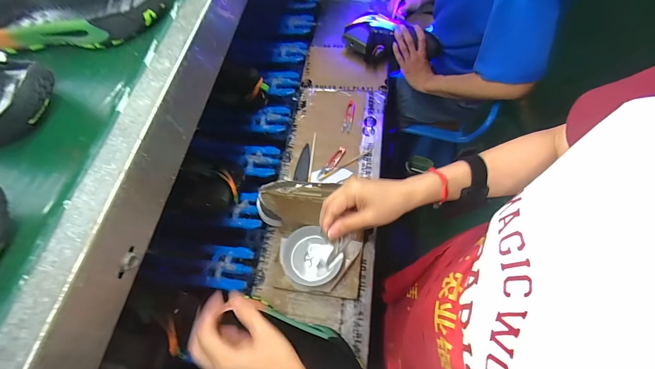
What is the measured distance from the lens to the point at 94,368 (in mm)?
280

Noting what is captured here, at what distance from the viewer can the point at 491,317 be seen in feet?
0.782

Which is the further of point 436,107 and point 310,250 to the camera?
point 436,107

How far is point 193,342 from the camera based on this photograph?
313mm

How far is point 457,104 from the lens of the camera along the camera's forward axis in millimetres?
891

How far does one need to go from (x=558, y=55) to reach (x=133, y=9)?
2.255ft

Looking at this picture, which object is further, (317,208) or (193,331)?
(317,208)

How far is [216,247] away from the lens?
2.210 ft

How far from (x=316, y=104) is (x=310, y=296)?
19.09 inches

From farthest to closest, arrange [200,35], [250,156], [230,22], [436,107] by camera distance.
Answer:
[436,107] > [250,156] > [230,22] > [200,35]

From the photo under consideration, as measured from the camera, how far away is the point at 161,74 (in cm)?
35.8

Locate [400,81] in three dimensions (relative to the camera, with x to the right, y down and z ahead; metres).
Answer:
(0.233, -0.329, 0.950)

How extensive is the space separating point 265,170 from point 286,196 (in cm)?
29.3

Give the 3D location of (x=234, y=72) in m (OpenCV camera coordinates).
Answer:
(-0.254, -0.305, 0.810)

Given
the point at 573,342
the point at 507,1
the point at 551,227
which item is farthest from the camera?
the point at 507,1

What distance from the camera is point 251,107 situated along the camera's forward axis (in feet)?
2.773

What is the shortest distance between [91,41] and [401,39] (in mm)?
667

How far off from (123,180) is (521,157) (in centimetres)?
45.8

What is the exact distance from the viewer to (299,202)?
1.654ft

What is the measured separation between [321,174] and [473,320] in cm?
47.4

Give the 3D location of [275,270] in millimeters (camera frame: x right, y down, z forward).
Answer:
(-106, 176, 606)

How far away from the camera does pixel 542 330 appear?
20.3cm
